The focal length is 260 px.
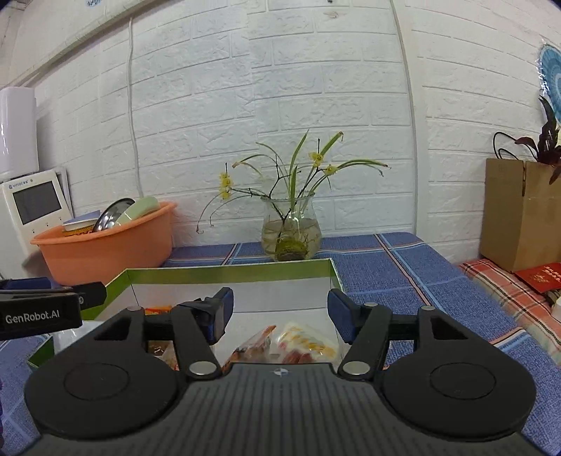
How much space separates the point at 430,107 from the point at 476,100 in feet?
0.494

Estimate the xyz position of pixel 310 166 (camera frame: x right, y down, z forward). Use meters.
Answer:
(0.061, -0.130, 0.543)

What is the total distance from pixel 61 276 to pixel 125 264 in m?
0.193

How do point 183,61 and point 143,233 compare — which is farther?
point 183,61

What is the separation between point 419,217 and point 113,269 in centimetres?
63.4

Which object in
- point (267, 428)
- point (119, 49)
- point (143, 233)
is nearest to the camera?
point (267, 428)

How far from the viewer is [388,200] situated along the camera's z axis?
55.1 cm

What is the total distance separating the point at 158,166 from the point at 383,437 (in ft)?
2.134

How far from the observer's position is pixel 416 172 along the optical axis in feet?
1.709

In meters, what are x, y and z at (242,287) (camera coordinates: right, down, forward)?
(-0.047, 0.073, 0.310)

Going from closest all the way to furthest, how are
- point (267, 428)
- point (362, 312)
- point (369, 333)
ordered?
point (267, 428), point (369, 333), point (362, 312)

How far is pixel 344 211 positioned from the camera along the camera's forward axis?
1.863ft

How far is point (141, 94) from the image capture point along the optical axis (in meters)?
0.520

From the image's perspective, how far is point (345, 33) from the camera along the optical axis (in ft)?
1.475

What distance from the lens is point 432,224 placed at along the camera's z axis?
55.5 cm

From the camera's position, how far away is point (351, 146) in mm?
525

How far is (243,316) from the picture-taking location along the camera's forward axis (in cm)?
31.5

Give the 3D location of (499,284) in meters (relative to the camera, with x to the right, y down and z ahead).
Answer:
(0.457, 0.120, 0.397)

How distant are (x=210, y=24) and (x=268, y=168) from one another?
38.9cm

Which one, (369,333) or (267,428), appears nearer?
(267,428)

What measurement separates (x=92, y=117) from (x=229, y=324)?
26.51 inches

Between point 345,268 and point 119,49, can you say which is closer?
point 345,268

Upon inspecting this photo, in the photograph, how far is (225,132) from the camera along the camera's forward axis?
53.8 cm
